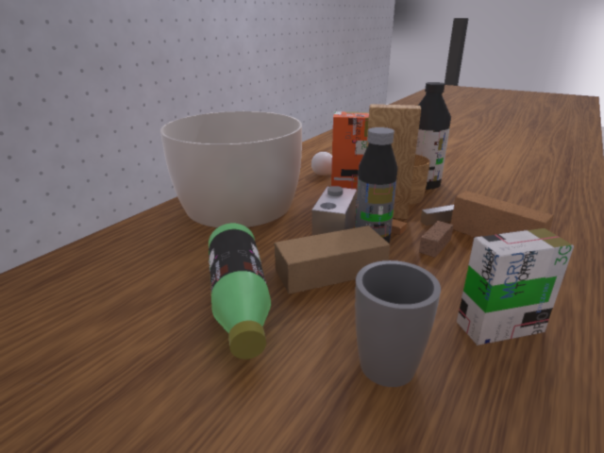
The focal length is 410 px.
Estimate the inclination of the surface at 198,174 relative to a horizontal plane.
87 deg

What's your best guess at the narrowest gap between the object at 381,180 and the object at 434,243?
41 mm

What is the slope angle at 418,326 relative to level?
88 deg

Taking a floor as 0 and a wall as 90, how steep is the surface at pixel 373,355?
83 deg

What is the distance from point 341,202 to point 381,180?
64 mm

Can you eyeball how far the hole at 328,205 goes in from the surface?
9 mm

